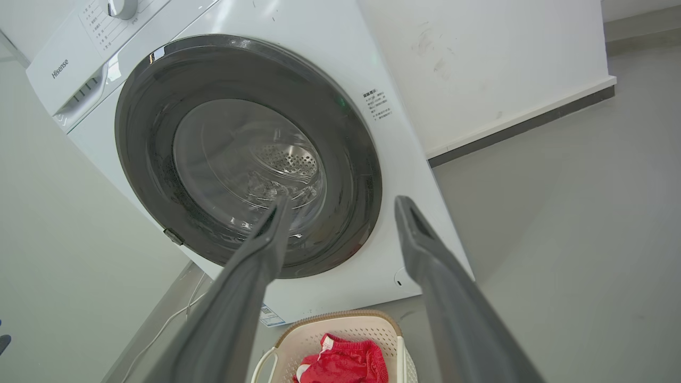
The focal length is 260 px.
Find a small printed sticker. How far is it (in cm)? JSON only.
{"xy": [374, 96], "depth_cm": 40.1}
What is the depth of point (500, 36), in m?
0.838
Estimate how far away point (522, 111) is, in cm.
94.8
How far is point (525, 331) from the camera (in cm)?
50.6
